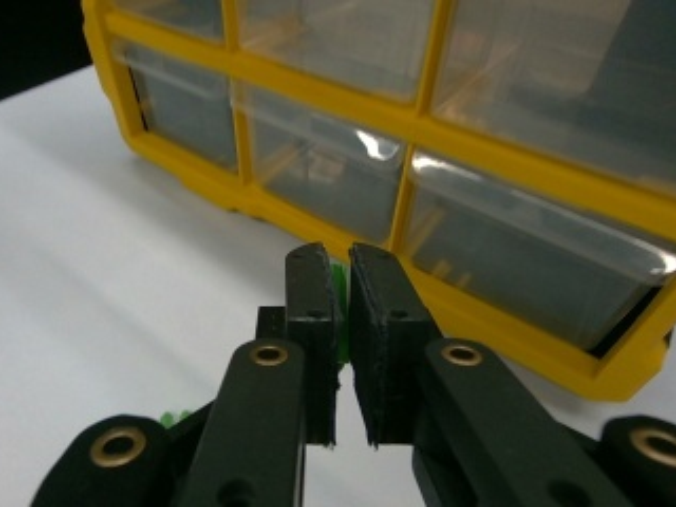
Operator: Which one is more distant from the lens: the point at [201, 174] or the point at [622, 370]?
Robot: the point at [201, 174]
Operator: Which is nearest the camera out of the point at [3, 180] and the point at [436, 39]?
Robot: the point at [436, 39]
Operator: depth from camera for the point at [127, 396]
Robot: 23.2 cm
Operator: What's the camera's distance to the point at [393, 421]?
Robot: 8.4 cm
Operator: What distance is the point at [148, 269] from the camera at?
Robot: 29.6 cm
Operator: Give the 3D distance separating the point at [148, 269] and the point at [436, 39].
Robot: 22.0 cm
